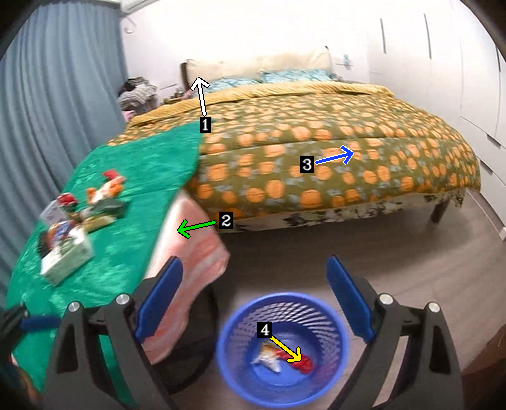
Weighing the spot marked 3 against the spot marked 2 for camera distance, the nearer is the spot marked 2.
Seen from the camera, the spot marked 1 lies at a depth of 72in.
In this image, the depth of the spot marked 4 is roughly 16in.
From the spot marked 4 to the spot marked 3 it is 23in.
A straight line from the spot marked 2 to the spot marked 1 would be 87in long.
